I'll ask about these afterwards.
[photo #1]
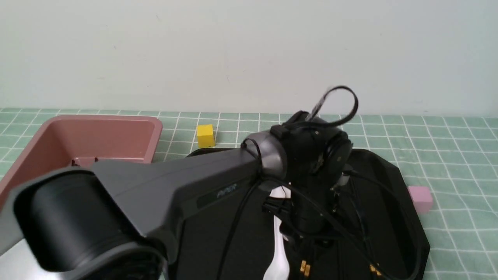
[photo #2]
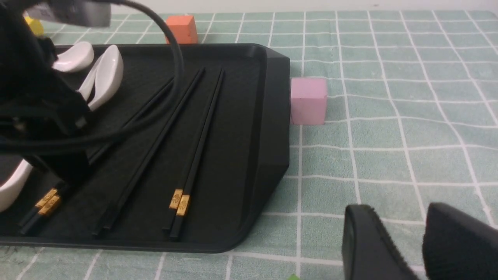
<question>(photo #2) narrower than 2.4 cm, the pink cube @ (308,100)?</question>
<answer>No</answer>
